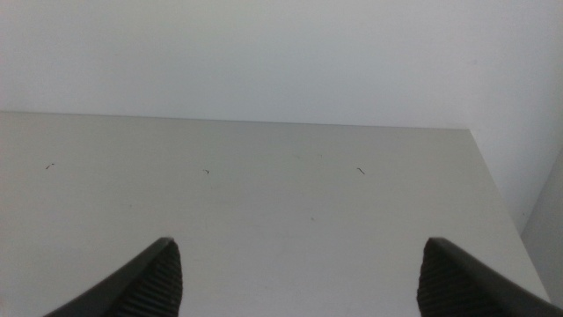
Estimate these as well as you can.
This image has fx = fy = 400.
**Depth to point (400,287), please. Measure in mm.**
About 395 mm.

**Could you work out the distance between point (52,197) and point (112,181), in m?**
About 0.071 m.

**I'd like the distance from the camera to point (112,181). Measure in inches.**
About 20.3 in.

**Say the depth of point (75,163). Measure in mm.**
About 544 mm.

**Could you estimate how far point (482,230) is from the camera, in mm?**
About 454 mm.

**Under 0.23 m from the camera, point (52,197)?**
Nope.

